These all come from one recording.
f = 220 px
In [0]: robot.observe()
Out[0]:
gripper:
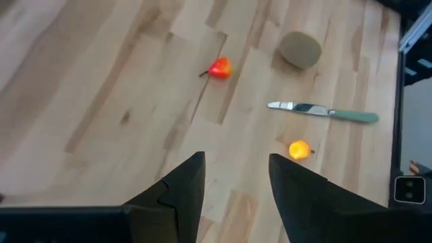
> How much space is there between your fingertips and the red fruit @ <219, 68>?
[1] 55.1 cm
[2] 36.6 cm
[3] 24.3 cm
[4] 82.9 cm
[3] 24.3 cm
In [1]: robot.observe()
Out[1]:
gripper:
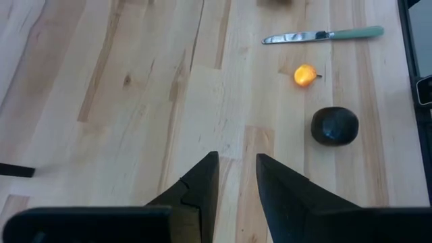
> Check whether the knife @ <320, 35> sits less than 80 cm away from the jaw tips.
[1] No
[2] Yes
[2] Yes
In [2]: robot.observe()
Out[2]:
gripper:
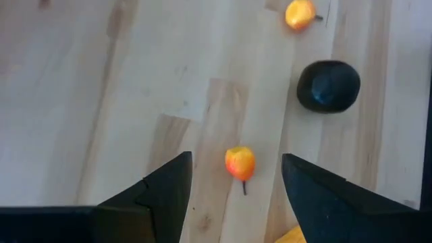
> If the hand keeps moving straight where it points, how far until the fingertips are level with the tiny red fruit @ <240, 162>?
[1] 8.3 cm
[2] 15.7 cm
[1] 8.3 cm
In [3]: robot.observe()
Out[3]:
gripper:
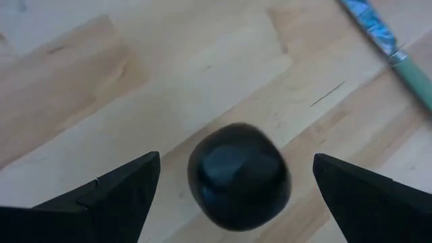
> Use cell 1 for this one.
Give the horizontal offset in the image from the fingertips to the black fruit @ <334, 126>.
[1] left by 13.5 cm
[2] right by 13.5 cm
[2] right by 13.5 cm
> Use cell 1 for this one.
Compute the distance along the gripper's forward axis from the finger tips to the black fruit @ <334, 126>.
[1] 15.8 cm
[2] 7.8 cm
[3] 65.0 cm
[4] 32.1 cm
[1] 15.8 cm
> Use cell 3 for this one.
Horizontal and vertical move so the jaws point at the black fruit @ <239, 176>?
right by 0.0 cm, then down by 0.3 cm
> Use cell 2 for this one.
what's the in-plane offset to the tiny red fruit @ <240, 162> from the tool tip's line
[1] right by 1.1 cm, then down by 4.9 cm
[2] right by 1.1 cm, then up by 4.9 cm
[1] right by 1.1 cm, then down by 4.9 cm
